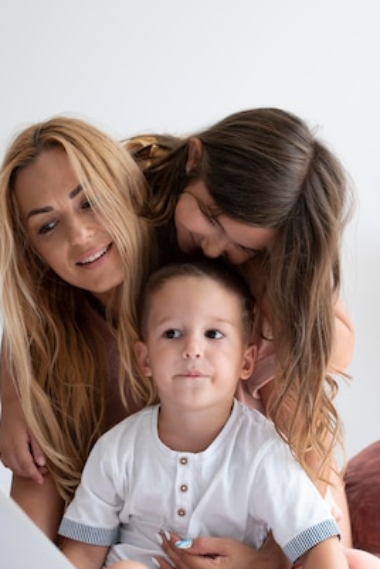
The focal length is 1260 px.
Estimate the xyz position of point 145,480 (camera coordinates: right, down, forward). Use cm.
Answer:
(-6, 26, 170)

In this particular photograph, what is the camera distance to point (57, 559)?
1125 millimetres

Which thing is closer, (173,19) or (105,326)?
(105,326)

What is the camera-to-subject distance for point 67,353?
1.94 meters

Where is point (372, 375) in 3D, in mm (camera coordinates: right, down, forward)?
(445, 224, 3096)

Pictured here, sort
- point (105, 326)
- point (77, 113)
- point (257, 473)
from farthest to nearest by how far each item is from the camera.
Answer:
point (77, 113)
point (105, 326)
point (257, 473)

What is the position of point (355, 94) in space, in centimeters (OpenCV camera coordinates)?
(41, -48, 316)

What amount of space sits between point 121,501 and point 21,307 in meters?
0.36

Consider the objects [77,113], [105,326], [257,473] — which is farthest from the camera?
[77,113]

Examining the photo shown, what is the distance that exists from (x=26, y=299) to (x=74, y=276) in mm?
111

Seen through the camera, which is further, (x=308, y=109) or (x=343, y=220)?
(x=308, y=109)

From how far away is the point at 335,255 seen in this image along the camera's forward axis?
5.94 feet

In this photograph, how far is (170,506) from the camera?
168 cm

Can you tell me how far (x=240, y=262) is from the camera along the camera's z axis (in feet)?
5.99

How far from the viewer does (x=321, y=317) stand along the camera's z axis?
1.78m

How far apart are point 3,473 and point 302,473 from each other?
4.91 ft

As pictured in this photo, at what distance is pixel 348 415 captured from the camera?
121 inches

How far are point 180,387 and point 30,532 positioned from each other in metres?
0.60

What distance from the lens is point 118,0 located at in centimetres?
311

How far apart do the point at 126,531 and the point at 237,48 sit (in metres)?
1.69

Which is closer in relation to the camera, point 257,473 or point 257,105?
point 257,473

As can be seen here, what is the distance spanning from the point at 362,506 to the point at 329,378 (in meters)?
0.36

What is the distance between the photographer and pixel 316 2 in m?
3.16
